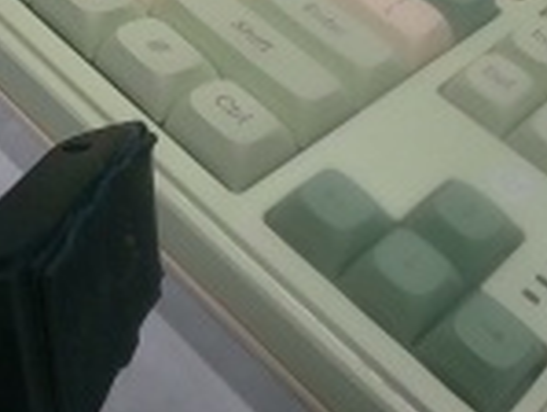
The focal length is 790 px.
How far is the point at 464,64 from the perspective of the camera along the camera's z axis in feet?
0.618

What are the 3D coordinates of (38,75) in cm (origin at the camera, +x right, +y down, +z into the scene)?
(-4.9, -2.8, 17.3)

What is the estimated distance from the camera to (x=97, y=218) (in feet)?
0.264

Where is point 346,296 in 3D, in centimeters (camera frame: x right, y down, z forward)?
(1.4, 1.6, 14.6)

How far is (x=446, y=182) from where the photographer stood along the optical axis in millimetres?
166

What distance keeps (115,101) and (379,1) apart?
68 mm

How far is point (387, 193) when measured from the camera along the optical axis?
16.3 centimetres

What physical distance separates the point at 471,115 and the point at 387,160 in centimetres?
2.6

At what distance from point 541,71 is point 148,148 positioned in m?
0.120

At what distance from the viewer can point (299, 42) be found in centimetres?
18.1

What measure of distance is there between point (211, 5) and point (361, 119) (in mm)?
43

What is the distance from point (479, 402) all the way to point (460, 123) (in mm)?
67

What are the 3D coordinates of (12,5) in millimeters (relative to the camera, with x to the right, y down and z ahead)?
(-58, -45, 181)

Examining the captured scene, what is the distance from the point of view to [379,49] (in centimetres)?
17.9

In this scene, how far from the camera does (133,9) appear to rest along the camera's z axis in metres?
0.178

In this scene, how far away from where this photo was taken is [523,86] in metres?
0.179

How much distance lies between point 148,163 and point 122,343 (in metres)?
0.021

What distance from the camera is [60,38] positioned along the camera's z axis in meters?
0.180
